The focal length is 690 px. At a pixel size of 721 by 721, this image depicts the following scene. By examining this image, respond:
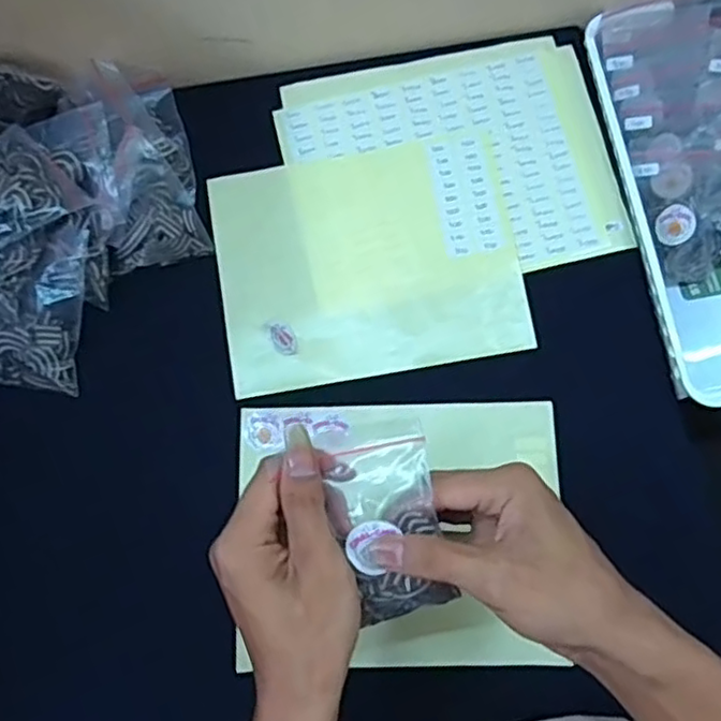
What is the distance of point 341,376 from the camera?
47.3cm

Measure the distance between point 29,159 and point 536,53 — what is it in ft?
1.214

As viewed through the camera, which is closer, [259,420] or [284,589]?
[284,589]

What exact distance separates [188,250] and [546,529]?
0.310 meters

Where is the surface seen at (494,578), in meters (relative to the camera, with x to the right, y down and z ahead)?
(0.060, 0.098, 0.310)

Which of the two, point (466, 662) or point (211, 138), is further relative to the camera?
point (211, 138)

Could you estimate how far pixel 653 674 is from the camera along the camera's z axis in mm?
303

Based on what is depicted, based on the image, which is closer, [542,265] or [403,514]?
[403,514]

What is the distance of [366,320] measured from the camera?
479 millimetres

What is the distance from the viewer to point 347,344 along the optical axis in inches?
18.73

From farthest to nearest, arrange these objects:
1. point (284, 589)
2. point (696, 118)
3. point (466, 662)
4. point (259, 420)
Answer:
point (696, 118) > point (259, 420) > point (466, 662) > point (284, 589)

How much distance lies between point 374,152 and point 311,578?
31.7 cm

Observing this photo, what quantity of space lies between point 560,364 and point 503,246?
11.7cm

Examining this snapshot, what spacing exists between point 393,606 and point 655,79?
43.7 centimetres

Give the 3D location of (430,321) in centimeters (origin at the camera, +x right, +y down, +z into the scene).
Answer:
(4.9, -2.7, 47.7)

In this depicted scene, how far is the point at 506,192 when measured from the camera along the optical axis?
1.619ft

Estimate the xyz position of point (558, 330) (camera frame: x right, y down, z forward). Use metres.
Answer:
(0.156, -0.023, 0.543)

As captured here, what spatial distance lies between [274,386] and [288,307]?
2.23 inches

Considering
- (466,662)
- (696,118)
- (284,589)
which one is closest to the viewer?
(284,589)

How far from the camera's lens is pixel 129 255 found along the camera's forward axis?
48.1 centimetres

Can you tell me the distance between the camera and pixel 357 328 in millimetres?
478

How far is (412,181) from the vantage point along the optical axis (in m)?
0.498

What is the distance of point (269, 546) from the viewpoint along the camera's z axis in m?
0.323
